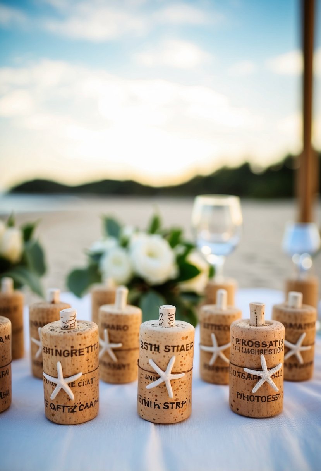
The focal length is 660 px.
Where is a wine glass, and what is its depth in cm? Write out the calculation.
Position in the image: (217, 227)
Edges: (216, 194), (217, 278)
Apparent size = sqrt((217 - 216)^2 + (278 - 194)^2) = 84 px
Physical size ≈ 9.7 cm
Depth = focal length * physical size / apparent size = 660 * 9.7 / 84 = 76.2 cm
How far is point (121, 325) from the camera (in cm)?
57.5
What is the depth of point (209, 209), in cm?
76.1
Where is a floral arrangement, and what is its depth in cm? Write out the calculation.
Position in the image: (147, 268)
Edges: (86, 253), (205, 282)
Apparent size = sqrt((205 - 86)^2 + (282 - 253)^2) = 122 px
Physical size ≈ 13.9 cm
Depth = focal length * physical size / apparent size = 660 * 13.9 / 122 = 75.2 cm
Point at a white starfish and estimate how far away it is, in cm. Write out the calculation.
Position in the image: (165, 375)
Edges: (169, 396), (173, 355)
Apparent size = sqrt((173 - 169)^2 + (396 - 355)^2) = 41 px
Physical size ≈ 3.1 cm
Depth = focal length * physical size / apparent size = 660 * 3.1 / 41 = 49.9 cm
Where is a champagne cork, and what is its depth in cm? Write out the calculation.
Position in the image: (165, 368)
Edges: (163, 422), (167, 305)
Apparent size = sqrt((167 - 163)^2 + (422 - 305)^2) = 117 px
Physical size ≈ 9.0 cm
Depth = focal length * physical size / apparent size = 660 * 9.0 / 117 = 50.8 cm
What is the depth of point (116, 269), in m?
0.735
